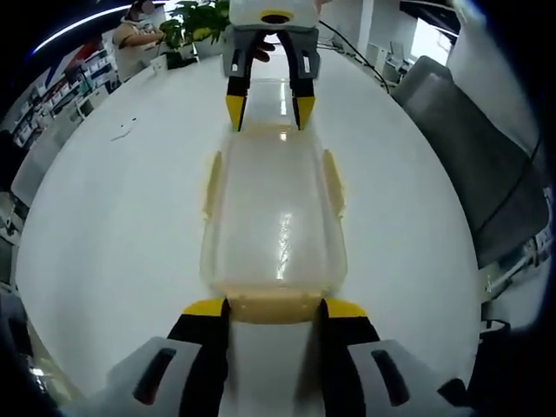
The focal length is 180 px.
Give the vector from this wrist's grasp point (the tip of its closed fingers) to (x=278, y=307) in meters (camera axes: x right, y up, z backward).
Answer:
(0.005, -0.010, 0.013)

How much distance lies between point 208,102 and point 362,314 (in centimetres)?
35.5

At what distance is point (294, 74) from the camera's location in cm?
14.9

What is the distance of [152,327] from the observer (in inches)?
4.29

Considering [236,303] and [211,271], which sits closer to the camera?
[236,303]

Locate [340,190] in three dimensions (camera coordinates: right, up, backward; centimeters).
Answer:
(6.4, 2.4, -16.9)

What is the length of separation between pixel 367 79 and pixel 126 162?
59.6 centimetres

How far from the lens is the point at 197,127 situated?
0.741 ft

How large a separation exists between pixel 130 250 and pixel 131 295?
4.6 centimetres

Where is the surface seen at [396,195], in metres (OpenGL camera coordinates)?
(0.135, 0.022, -0.170)

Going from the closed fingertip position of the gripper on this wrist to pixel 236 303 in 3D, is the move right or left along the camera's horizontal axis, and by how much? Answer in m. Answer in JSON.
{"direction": "left", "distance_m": 0.023}

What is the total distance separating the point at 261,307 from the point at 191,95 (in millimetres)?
385

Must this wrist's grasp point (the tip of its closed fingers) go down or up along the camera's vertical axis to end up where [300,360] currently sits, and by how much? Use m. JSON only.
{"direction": "down", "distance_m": 0.055}

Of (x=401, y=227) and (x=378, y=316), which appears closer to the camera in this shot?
(x=378, y=316)

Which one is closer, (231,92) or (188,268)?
(188,268)

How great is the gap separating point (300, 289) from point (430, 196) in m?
0.20

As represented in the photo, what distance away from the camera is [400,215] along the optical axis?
0.520ft

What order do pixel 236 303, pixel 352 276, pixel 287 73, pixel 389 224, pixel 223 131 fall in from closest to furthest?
pixel 236 303
pixel 352 276
pixel 389 224
pixel 223 131
pixel 287 73

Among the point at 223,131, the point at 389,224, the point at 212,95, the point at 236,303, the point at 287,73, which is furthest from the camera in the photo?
the point at 287,73

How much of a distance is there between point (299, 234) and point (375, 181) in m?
0.11

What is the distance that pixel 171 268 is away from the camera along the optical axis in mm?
135

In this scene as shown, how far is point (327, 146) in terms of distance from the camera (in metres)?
0.20

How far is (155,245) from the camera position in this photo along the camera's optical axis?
0.14 m

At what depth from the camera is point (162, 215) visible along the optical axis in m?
0.16

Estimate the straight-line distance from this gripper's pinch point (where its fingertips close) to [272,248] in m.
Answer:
0.03

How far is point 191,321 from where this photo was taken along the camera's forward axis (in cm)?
7.5

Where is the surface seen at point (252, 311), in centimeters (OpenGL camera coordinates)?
(-1.5, -6.4, -11.1)
